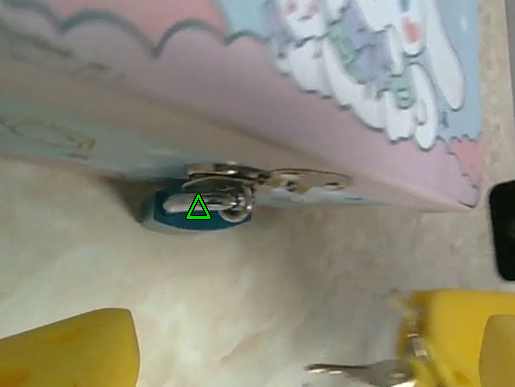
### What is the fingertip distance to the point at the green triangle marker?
~41 mm.

